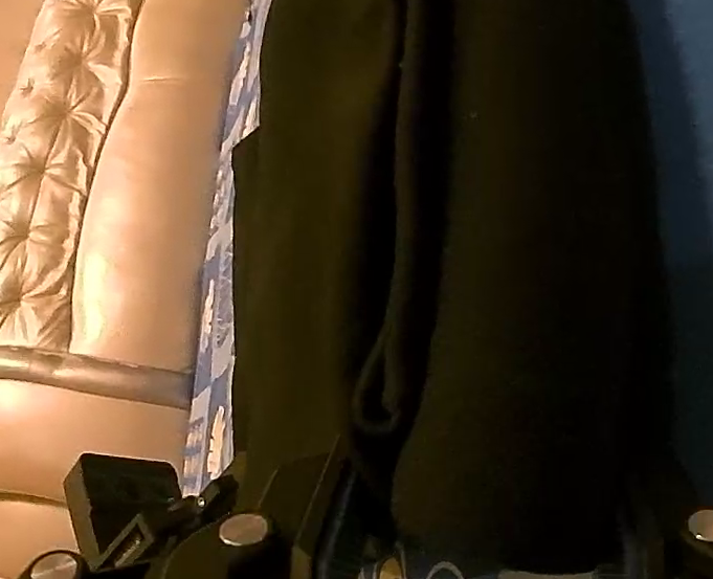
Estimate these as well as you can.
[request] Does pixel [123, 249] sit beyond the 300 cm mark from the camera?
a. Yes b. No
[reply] b. No
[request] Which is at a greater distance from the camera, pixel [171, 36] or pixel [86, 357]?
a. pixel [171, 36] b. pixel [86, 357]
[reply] a. pixel [171, 36]
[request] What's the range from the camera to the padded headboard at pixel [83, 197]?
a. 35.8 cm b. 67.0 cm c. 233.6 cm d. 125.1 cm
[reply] d. 125.1 cm
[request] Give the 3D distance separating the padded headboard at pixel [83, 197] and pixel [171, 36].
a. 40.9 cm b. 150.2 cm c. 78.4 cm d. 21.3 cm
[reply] a. 40.9 cm
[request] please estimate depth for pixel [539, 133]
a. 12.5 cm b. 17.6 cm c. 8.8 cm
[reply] c. 8.8 cm
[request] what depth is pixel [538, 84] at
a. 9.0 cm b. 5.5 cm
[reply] a. 9.0 cm
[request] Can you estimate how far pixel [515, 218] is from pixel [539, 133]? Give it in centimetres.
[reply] 1.4 cm
